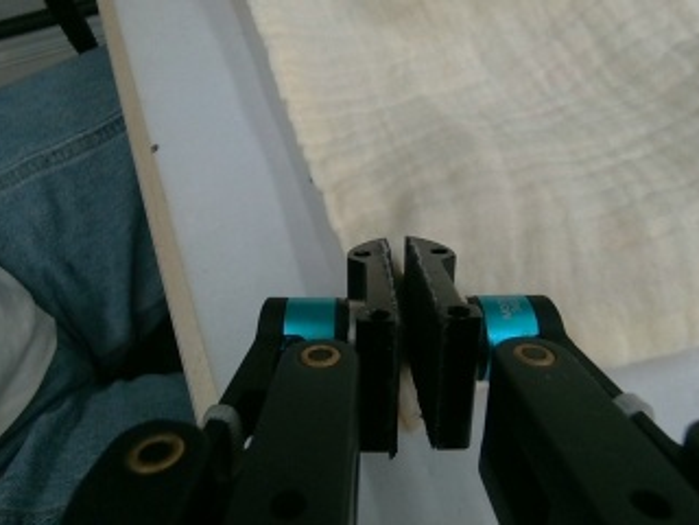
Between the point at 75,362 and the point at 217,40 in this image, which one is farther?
the point at 75,362

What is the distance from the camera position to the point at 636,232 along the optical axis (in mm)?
131

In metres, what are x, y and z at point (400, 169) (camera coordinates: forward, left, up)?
(0.144, -0.016, 0.028)

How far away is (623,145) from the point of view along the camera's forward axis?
0.480 feet

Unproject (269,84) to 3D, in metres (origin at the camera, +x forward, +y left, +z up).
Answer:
(0.173, 0.029, 0.065)

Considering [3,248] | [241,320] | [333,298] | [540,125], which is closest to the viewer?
[333,298]

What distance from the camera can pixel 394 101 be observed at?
162 mm

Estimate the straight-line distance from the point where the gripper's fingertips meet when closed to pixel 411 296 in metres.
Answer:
0.018

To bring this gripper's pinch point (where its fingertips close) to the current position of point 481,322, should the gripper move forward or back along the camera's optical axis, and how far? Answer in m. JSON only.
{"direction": "back", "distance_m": 0.034}

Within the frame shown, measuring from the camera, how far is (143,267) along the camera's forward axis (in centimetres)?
30.2

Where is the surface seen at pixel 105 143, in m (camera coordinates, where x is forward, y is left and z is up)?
(0.286, 0.148, 0.072)

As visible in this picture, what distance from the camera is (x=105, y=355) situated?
0.984 ft

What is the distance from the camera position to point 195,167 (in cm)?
15.9

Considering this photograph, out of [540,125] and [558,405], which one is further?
[540,125]

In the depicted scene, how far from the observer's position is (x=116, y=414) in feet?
0.773

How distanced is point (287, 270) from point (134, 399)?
6.34 inches

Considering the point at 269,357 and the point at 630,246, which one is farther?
the point at 630,246

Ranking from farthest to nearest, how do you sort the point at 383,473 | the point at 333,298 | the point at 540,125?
the point at 540,125, the point at 383,473, the point at 333,298

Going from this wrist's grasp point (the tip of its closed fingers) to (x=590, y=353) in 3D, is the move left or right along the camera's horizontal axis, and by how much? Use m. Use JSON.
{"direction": "right", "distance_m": 0.044}

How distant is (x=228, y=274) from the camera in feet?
0.457

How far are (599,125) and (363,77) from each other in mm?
79

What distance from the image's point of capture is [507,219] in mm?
136

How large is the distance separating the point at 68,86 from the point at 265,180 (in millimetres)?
222

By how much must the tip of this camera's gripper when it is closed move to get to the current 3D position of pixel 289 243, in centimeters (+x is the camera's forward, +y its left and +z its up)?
(2.9, 2.6, 1.2)

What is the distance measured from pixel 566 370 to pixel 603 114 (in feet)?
0.395

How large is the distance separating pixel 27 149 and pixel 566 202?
0.295 m

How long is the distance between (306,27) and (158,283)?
0.654 ft
